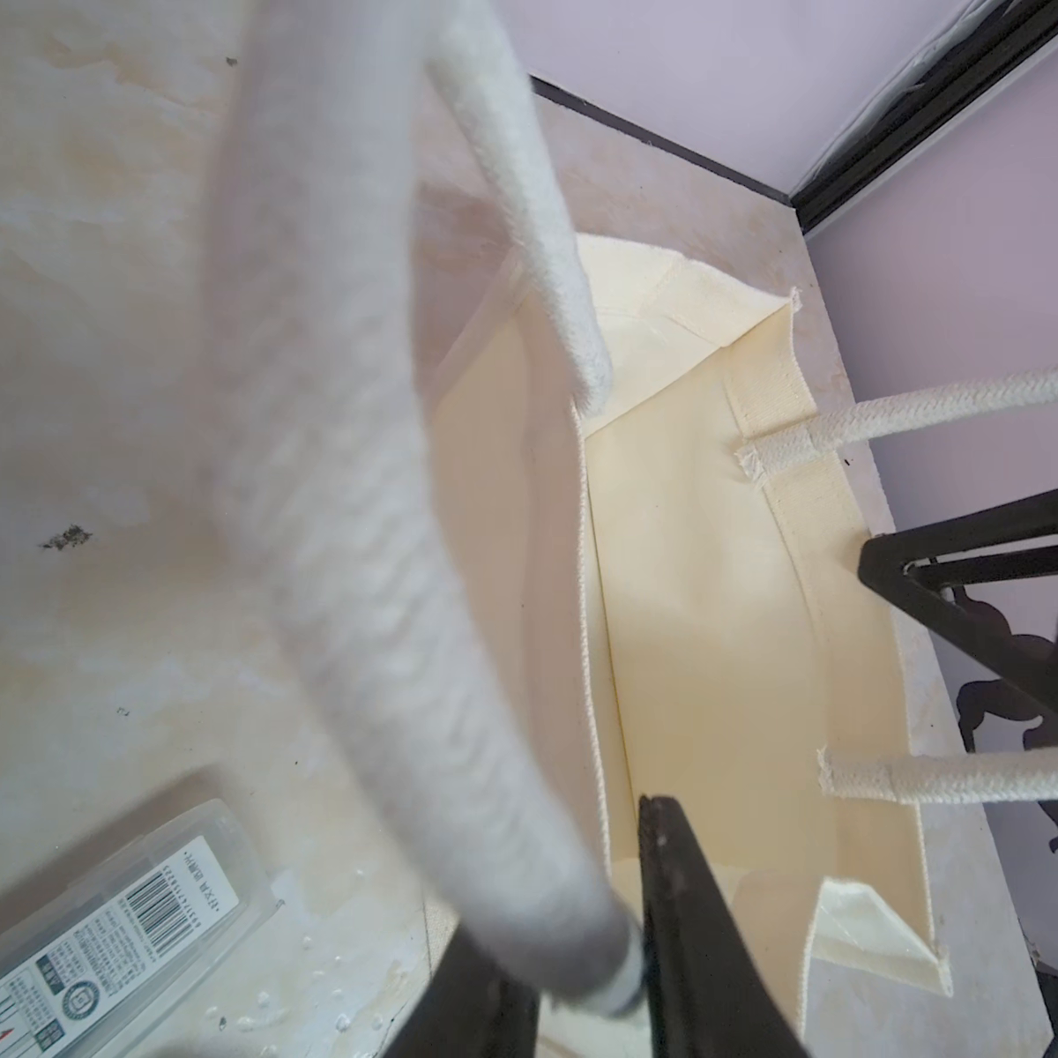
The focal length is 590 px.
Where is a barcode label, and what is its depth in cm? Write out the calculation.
Pixel: (153, 901)
Edges: (144, 882), (179, 943)
Span in the image = √((179 - 144)² + (943 - 882)²) = 70 px
Physical span ≈ 2.1 cm
Depth = focal length · physical span / span in the image = 590 · 2.1 / 70 = 17.7 cm
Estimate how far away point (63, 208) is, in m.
0.229
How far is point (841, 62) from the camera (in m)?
0.516
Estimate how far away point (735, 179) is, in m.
0.575
